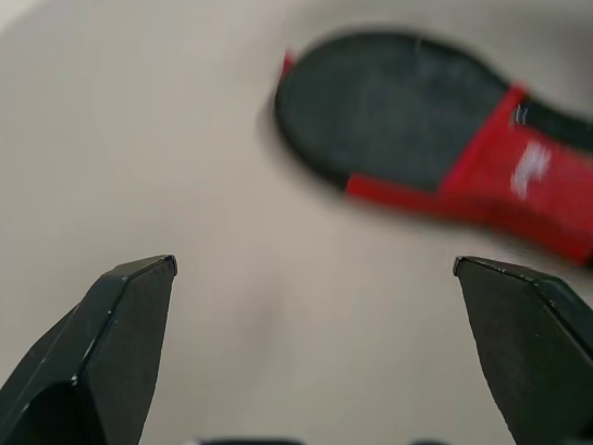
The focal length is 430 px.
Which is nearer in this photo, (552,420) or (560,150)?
(552,420)

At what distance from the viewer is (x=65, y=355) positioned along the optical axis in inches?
2.34

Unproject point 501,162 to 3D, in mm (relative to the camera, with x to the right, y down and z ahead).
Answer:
(112, -33, 238)

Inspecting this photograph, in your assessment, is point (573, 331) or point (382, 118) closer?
point (573, 331)

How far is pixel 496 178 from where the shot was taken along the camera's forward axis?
0.758 feet

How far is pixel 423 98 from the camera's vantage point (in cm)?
27.3

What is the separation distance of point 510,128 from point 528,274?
19.8 centimetres

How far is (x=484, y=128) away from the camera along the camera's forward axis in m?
0.25

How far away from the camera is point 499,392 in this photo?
8.3 centimetres

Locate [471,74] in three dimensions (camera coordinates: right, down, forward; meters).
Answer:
(0.114, -0.096, 0.283)

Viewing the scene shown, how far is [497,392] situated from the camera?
8.4 centimetres

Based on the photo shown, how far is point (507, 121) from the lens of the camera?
0.26 meters

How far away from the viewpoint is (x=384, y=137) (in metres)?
0.26

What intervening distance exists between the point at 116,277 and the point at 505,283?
7.3 cm

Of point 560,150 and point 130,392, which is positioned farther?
point 560,150

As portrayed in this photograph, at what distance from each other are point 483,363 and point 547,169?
0.18 meters

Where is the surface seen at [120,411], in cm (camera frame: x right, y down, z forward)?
(-2.8, 3.0, 6.6)

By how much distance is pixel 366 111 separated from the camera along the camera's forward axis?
267mm

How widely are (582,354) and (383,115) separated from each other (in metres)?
0.22

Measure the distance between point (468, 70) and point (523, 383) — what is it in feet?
0.84
